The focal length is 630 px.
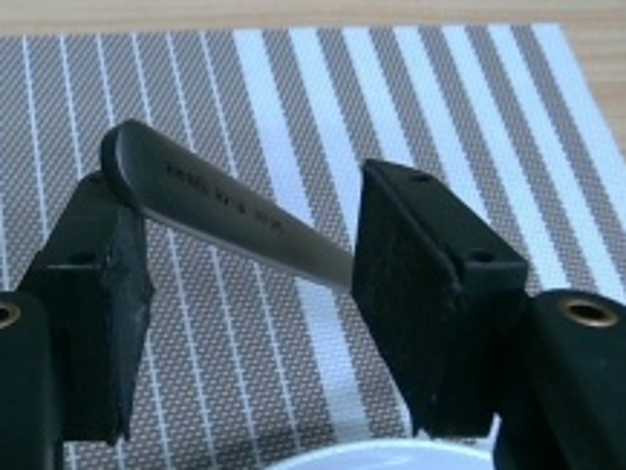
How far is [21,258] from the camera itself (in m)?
0.177

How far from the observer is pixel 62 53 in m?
0.208

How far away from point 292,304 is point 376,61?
0.108 meters

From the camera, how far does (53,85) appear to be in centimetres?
20.2

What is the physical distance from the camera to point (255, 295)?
0.198 m

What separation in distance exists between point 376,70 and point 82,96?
0.372 ft

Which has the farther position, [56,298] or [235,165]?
[235,165]

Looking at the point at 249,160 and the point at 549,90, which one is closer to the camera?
the point at 249,160

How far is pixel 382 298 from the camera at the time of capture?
10.5 centimetres

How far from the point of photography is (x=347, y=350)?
0.660 ft

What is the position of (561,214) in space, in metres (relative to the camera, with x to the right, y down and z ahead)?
(0.092, -0.008, 0.252)

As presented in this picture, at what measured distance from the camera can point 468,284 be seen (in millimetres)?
82

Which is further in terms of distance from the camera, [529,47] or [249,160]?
[529,47]

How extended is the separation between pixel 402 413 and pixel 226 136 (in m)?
0.108

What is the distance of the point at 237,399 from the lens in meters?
0.183

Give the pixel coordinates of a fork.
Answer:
(226, 203)

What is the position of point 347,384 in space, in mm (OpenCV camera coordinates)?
(10, 46, 197)

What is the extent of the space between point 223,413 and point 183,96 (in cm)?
10.9
